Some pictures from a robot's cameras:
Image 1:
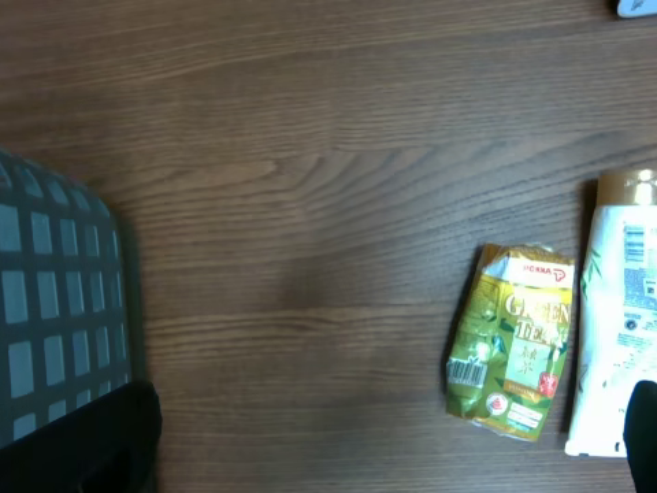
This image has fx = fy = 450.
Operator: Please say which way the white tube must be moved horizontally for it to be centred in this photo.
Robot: Left.
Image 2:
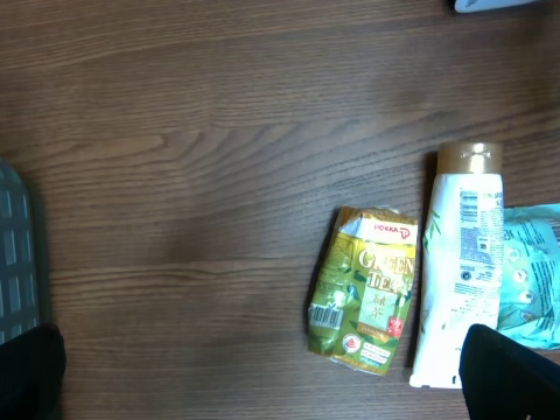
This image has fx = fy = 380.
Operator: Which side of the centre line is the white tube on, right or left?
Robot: Right.
